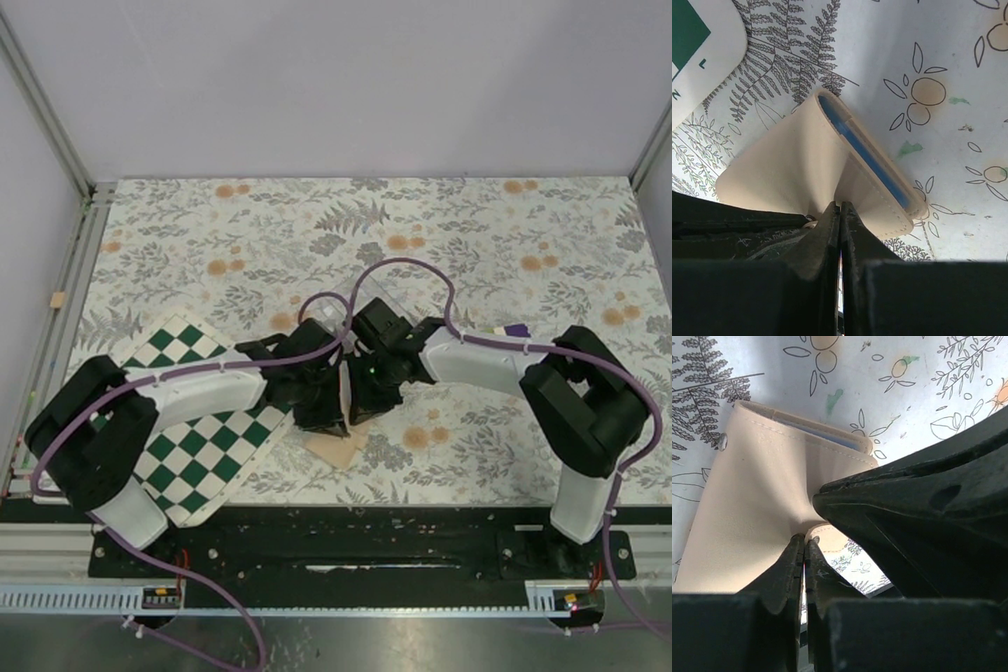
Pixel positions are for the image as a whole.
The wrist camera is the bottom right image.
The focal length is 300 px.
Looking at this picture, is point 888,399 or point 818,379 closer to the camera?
point 818,379

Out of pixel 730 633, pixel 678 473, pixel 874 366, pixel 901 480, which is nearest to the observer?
pixel 730 633

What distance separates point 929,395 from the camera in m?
0.16

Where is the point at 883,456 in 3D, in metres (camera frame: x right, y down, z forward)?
(0.024, -0.026, 0.171)

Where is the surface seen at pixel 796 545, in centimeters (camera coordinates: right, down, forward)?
(-1.9, 1.8, 12.8)

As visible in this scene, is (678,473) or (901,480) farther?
(678,473)

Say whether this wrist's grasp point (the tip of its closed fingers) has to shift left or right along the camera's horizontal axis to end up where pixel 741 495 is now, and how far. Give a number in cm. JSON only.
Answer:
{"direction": "left", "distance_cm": 2.4}

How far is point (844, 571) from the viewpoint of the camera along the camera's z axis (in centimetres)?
21.7

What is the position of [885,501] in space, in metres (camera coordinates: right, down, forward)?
(0.014, -0.001, 0.094)

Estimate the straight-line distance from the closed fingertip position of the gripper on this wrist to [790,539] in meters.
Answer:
0.007

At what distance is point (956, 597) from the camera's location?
0.09 metres

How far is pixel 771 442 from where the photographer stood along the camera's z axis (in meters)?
0.12

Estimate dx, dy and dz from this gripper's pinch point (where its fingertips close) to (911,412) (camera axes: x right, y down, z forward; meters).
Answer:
(0.056, -0.068, 0.015)

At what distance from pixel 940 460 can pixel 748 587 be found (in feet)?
0.21

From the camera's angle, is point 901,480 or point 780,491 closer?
point 901,480

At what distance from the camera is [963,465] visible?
77 mm

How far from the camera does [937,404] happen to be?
0.555ft

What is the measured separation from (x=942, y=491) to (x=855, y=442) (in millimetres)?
84

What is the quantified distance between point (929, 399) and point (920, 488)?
0.321 feet

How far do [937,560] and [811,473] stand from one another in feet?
0.21

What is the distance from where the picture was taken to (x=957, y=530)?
84 millimetres

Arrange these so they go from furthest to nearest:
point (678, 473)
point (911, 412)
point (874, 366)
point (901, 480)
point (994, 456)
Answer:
point (911, 412)
point (874, 366)
point (678, 473)
point (901, 480)
point (994, 456)

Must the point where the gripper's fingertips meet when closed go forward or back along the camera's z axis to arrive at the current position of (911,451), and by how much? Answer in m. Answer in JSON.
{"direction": "forward", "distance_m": 0.032}

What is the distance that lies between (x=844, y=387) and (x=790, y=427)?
0.03 m

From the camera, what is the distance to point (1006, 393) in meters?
0.20

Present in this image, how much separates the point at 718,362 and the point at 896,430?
3.80 inches

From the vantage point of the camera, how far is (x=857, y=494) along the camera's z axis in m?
0.11
